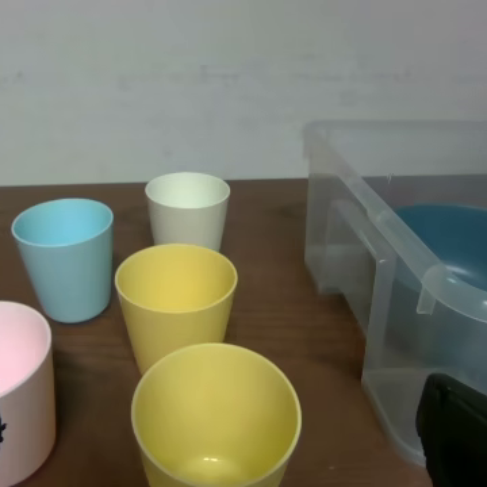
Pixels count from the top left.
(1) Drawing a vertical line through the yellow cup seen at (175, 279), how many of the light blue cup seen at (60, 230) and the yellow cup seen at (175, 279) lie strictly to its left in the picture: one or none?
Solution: one
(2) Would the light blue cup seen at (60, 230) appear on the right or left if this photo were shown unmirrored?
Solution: left
